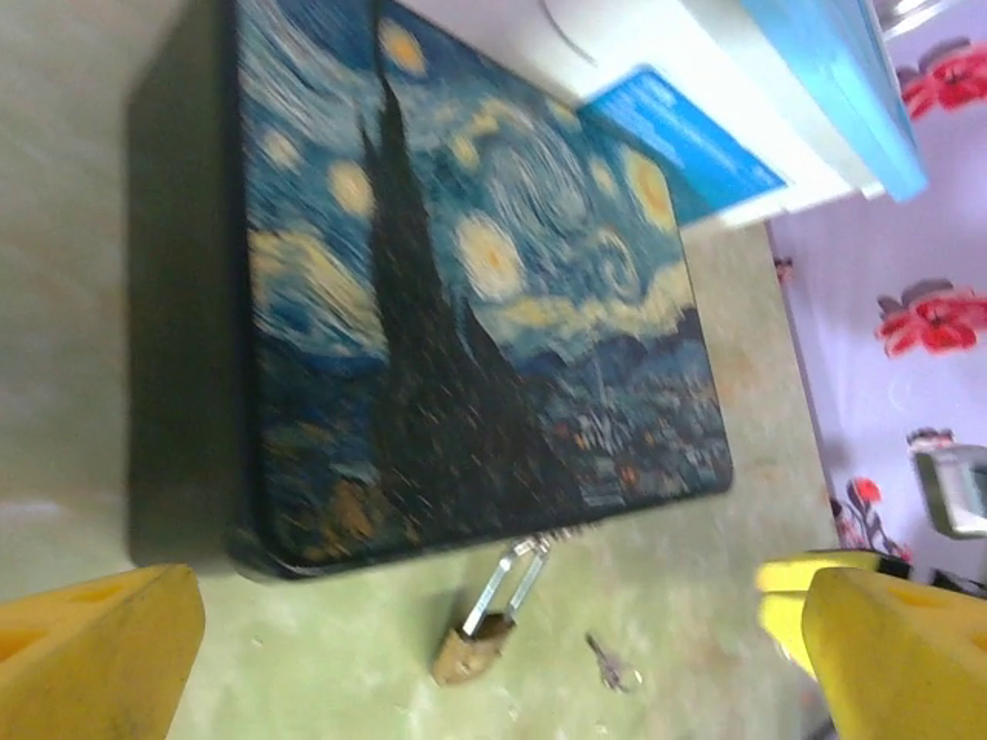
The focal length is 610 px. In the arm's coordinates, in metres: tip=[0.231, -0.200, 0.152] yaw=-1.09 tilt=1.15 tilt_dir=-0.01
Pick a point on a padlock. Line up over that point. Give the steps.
Padlock: at (474, 643)
Spot straight below the gripper: (318, 577)
Offset right in the picture ≈ 0.106 m
Offset up in the picture ≈ -0.013 m
Picture right, in the arm's axes = (cos(yaw), sin(yaw)) = (cos(-1.09), sin(-1.09)) = (0.462, -0.887)
Picture up, in the arm's axes = (-sin(yaw), cos(yaw)) = (0.887, 0.462)
Move = offset right * picture right + offset up * picture up = 0.106 * (0.462, -0.887) + (-0.013) * (0.887, 0.462) = (0.037, -0.100) m
Target = tip + move = (0.231, -0.200) + (0.037, -0.100) = (0.268, -0.300) m
Length of the move = sqrt(0.037^2 + (-0.100)^2) = 0.107 m
Lined up before moving (within 0.02 m)? 0.107 >= 0.02, so no
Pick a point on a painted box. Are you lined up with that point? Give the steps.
Painted box: at (423, 269)
Spot straight below the gripper: (318, 577)
Offset right in the picture ≈ 0.021 m
Offset up in the picture ≈ 0.087 m
Picture right, in the arm's axes = (cos(yaw), sin(yaw)) = (cos(-1.09), sin(-1.09)) = (0.462, -0.887)
Picture up, in the arm's axes = (-sin(yaw), cos(yaw)) = (0.887, 0.462)
Move = offset right * picture right + offset up * picture up = 0.021 * (0.462, -0.887) + 0.087 * (0.887, 0.462) = (0.087, 0.022) m
Target = tip + move = (0.231, -0.200) + (0.087, 0.022) = (0.318, -0.178) m
Length of the move = sqrt(0.087^2 + 0.022^2) = 0.090 m
Lined up (within 0.02 m)? 0.090 >= 0.02, so no
